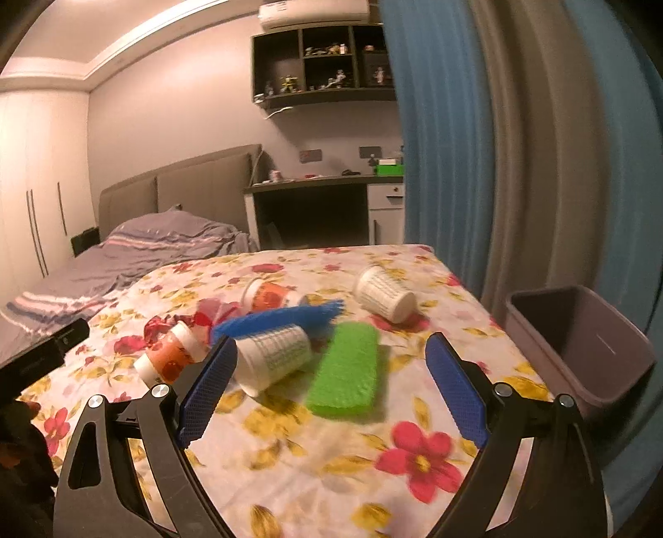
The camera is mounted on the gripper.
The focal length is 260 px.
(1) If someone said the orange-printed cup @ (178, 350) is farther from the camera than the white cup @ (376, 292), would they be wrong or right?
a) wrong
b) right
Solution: a)
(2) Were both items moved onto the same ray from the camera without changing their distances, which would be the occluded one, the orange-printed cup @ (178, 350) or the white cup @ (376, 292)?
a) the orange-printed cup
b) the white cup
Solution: b)
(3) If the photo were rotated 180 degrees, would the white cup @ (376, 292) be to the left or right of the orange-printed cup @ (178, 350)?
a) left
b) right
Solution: a)
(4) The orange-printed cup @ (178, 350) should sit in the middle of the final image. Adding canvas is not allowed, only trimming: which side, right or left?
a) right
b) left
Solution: a)
